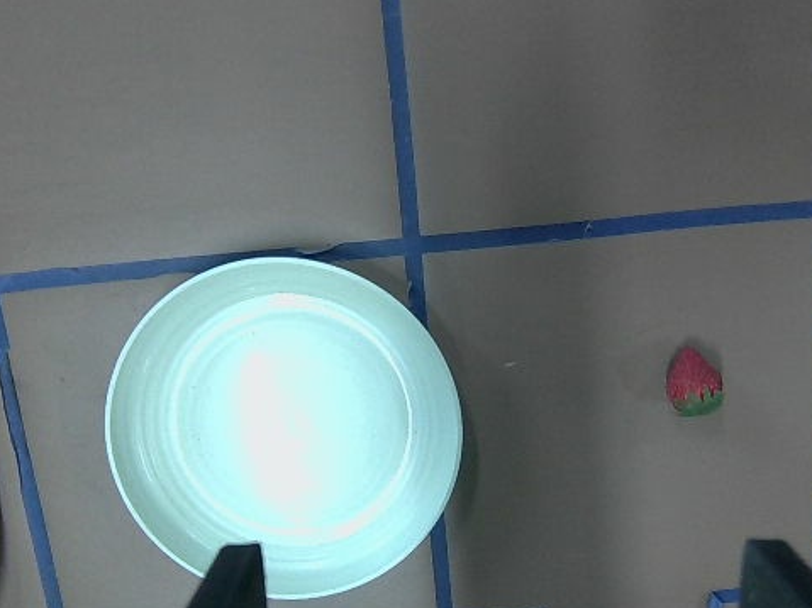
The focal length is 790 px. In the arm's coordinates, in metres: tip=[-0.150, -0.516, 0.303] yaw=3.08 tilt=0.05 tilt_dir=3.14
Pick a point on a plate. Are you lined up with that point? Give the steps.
Plate: at (285, 407)
Spot straight below the gripper: (448, 330)
Error right in the image ≈ -0.095 m
Error up in the image ≈ -0.043 m
Image right, in the arm's axes = (cos(yaw), sin(yaw)) = (cos(3.08), sin(3.08)) = (-0.998, 0.062)
Image up, in the arm's axes = (-sin(yaw), cos(yaw)) = (-0.062, -0.998)
Move = error right * image right + error up * image up = -0.095 * (-0.998, 0.062) + (-0.043) * (-0.062, -0.998) = (0.097, 0.037) m
New position = tip + move = (-0.150, -0.516) + (0.097, 0.037) = (-0.053, -0.479) m
Length of the move = sqrt(0.097^2 + 0.037^2) = 0.104 m
Lined up (within 0.02 m)? 0.104 >= 0.02, so no
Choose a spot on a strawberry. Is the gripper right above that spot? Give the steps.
Strawberry: at (695, 388)
Spot straight below the gripper: (448, 330)
Error right in the image ≈ 0.138 m
Error up in the image ≈ -0.032 m
Image right, in the arm's axes = (cos(yaw), sin(yaw)) = (cos(3.08), sin(3.08)) = (-0.998, 0.062)
Image up, in the arm's axes = (-sin(yaw), cos(yaw)) = (-0.062, -0.998)
Move = error right * image right + error up * image up = 0.138 * (-0.998, 0.062) + (-0.032) * (-0.062, -0.998) = (-0.136, 0.040) m
New position = tip + move = (-0.150, -0.516) + (-0.136, 0.040) = (-0.286, -0.476) m
Length of the move = sqrt((-0.136)^2 + 0.040^2) = 0.142 m
Lined up (within 0.02 m)? 0.142 >= 0.02, so no
